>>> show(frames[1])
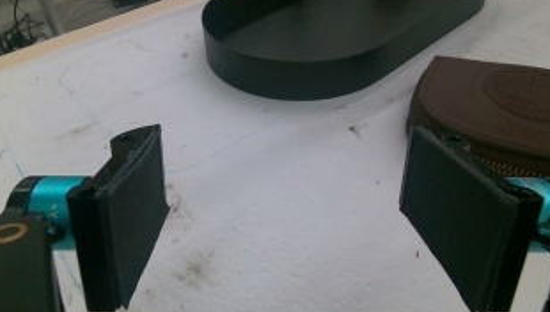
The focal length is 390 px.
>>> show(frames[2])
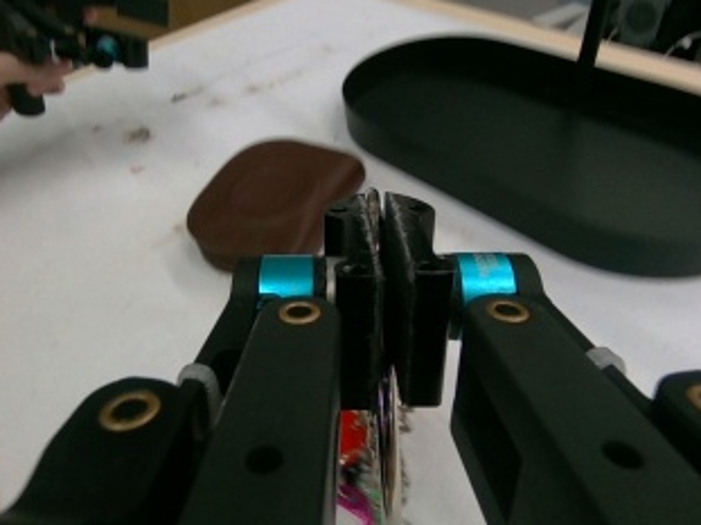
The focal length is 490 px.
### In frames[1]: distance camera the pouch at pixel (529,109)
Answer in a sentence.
The camera is separated from the pouch at pixel (529,109) by 20.5 cm.

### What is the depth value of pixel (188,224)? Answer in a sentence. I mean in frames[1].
Seen from the camera, pixel (188,224) lies at a depth of 19.1 cm.

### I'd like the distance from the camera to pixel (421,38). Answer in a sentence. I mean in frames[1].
Seen from the camera, pixel (421,38) lies at a depth of 29.2 cm.

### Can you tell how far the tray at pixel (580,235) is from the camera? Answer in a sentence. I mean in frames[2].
In camera coordinates, the tray at pixel (580,235) has a depth of 25.4 cm.

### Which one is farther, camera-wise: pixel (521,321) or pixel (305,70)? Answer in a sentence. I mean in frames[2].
Between pixel (521,321) and pixel (305,70), the more distant from the lens is pixel (305,70).

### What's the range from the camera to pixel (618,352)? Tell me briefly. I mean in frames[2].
The camera sees pixel (618,352) at a depth of 22.8 cm.

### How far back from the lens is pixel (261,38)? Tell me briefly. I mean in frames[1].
The depth at pixel (261,38) is 32.4 cm.

